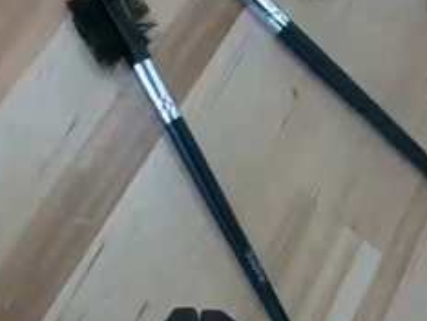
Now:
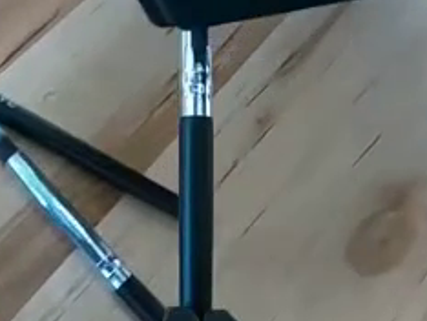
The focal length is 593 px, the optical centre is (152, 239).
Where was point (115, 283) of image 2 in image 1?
[277, 28]
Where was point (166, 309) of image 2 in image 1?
[312, 48]
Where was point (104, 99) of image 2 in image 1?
out of view
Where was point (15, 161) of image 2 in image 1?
out of view
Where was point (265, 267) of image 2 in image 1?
[373, 17]
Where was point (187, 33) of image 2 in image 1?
out of view
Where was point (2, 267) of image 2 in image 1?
[200, 21]
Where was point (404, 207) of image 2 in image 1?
out of view
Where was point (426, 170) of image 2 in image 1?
out of view
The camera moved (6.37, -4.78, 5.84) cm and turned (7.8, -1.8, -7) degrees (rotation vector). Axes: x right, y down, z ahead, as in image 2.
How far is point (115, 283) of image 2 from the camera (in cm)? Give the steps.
In image 1: (277, 28)
Lens distortion: small
With the camera's turn undone = (277, 28) rotated by (-7.8, 1.8, 7) degrees = (311, 131)
Shift in x = 311 - 115 = 196 px
Pixels from centre = 311 - 152 = 159 px
Depth = (focal length * move right - pixels from centre * move ahead) / shift = (593 * 6.37 - 159 * 5.84) / 196 = (3777.41 - 928.56) / 196 = 2848.85 / 196 = 14.5 cm
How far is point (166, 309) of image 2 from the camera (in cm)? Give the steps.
In image 1: (312, 48)
Lens distortion: small
With the camera's turn undone = (312, 48) rotated by (-7.8, 1.8, 7) degrees = (344, 154)
Shift in x = 344 - 166 = 178 px
Pixels from centre = 344 - 152 = 192 px
Depth = (focal length * move right - pixels from centre * move ahead) / shift = (593 * 6.37 - 192 * 5.84) / 178 = (3777.41 - 1121.28) / 178 = 2656.13 / 178 = 14.9 cm
